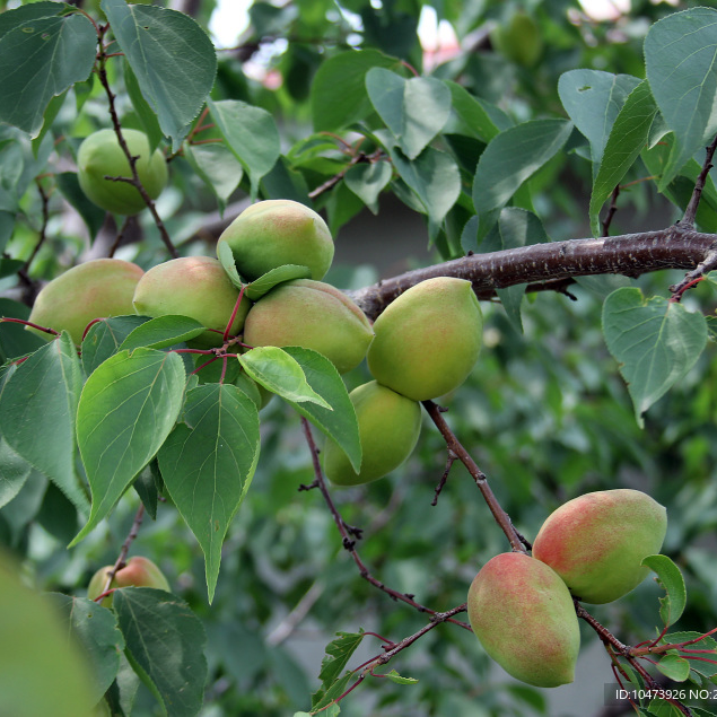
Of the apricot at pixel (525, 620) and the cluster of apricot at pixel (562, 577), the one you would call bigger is the cluster of apricot.
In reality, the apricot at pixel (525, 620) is 3.5 cm wide.
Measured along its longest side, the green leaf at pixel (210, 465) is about 6.8 cm.
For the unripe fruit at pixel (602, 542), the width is 3.8 cm.
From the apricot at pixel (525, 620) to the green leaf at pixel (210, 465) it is 12.1 cm.
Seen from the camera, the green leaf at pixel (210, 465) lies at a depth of 34.1 cm.
